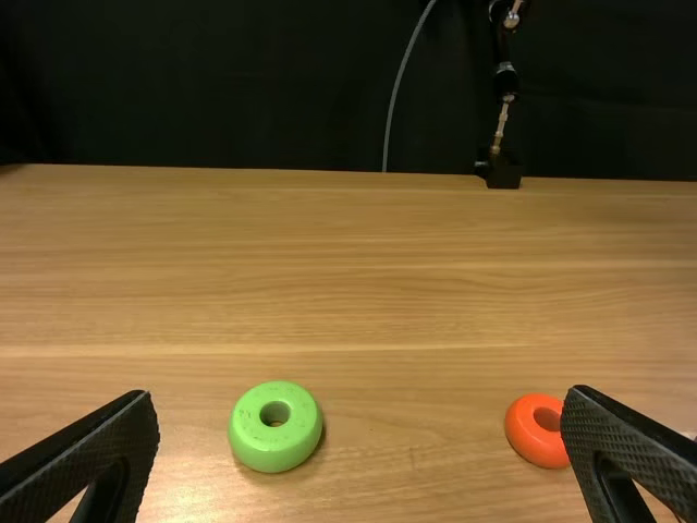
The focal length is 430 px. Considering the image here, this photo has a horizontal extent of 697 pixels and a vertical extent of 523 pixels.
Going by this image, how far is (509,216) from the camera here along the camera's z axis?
519mm

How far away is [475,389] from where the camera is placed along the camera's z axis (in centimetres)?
28.6

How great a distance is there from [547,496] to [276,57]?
61.0 cm

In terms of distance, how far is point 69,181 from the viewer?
0.52 meters

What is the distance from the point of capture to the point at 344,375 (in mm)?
289

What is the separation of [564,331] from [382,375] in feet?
0.53

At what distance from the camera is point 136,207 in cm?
47.5

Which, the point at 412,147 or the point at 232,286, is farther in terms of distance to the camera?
the point at 412,147

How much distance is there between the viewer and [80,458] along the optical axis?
0.06m

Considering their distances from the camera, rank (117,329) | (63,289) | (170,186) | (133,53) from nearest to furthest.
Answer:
(117,329) → (63,289) → (170,186) → (133,53)

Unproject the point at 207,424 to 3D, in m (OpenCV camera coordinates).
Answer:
(-0.086, 0.097, 0.251)

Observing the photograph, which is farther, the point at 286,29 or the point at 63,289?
the point at 286,29

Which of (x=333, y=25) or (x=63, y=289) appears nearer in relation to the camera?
(x=63, y=289)

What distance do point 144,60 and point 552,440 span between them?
666 millimetres

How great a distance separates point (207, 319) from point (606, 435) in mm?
303

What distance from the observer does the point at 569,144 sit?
2.355 feet

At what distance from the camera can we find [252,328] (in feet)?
1.06

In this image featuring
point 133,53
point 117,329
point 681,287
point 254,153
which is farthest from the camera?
point 254,153

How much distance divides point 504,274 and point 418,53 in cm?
38.5

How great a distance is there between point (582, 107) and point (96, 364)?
748 mm

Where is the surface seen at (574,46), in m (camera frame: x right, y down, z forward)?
(0.336, -0.323, 0.638)

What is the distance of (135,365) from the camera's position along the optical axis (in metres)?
0.28

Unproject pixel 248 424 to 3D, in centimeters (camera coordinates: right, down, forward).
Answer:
(-5.6, 8.9, 22.9)
